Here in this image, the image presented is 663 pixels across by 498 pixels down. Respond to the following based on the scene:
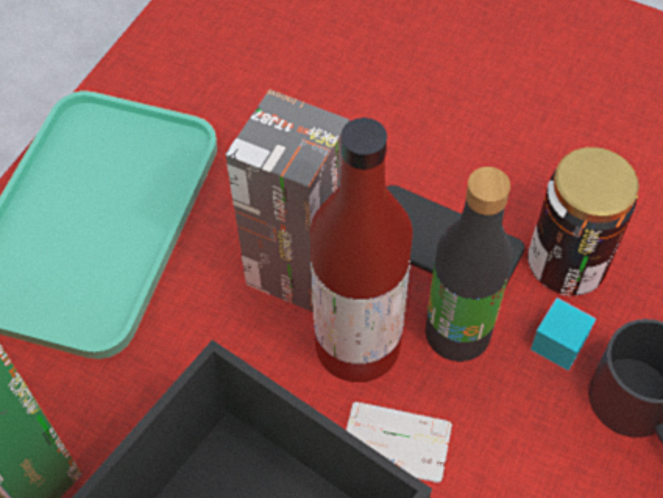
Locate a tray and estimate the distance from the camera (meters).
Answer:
[86, 225], 0.974 meters

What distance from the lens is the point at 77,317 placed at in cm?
92.3

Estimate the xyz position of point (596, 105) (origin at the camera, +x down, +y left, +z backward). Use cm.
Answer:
(-15.1, -27.8, -105.1)

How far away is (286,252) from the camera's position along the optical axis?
0.85 m

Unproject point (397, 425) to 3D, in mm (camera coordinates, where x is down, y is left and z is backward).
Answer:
(150, -56, -868)

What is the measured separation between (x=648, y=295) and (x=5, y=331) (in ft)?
1.90

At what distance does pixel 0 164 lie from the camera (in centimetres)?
193.0

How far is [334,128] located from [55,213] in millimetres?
336

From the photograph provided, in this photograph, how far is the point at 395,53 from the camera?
3.574ft

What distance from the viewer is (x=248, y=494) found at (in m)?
0.84

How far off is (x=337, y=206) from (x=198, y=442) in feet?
0.87

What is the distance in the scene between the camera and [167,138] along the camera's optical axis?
1.03 m

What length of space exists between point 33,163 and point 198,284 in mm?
218

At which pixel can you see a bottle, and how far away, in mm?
[470,270], 774 mm

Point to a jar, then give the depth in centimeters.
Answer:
[582, 220], 83.1 centimeters

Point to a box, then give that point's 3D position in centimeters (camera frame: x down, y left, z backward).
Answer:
(283, 191), at (-4.4, 3.7, -77.7)

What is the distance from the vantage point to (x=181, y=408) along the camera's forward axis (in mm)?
782

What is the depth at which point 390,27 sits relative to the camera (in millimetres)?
1110
